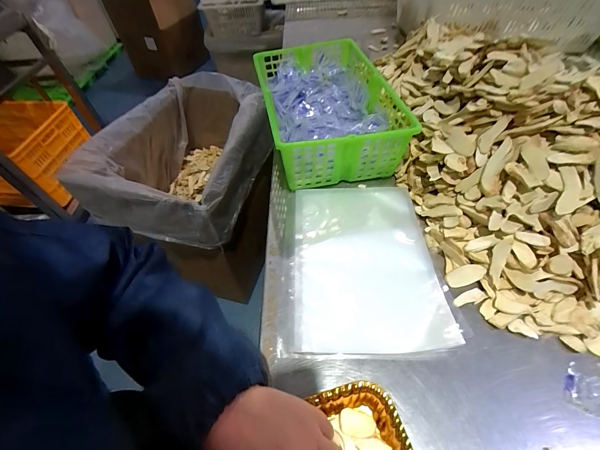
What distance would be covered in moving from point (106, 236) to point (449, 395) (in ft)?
1.257

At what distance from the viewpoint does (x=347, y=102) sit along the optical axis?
0.573m

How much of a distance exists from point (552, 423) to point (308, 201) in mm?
380

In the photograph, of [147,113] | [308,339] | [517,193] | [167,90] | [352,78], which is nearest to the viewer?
[308,339]

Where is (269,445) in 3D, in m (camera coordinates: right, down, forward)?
(-0.021, 0.157, 0.203)

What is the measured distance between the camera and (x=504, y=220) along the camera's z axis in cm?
36.3

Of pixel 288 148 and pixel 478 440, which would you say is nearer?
pixel 478 440

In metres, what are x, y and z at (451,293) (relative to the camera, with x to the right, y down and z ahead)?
(0.191, 0.086, 0.360)

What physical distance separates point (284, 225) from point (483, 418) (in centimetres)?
32.6

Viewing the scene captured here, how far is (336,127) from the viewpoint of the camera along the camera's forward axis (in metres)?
0.504

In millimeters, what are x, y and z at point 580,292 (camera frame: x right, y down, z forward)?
(342, 83, 348)

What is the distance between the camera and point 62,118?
1.571 m

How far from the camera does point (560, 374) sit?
12.03 inches

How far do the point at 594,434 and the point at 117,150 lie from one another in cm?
111.8

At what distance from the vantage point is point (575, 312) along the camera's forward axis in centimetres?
33.3

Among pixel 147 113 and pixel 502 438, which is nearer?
pixel 502 438

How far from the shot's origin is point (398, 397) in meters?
0.300

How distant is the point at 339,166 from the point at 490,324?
291mm

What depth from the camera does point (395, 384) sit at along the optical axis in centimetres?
30.6

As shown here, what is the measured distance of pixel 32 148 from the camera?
1352 mm

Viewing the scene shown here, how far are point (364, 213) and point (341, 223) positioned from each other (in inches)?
1.56

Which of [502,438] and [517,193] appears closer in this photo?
[502,438]

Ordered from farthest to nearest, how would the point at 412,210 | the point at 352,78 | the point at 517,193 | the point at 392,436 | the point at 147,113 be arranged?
the point at 147,113 → the point at 352,78 → the point at 412,210 → the point at 517,193 → the point at 392,436
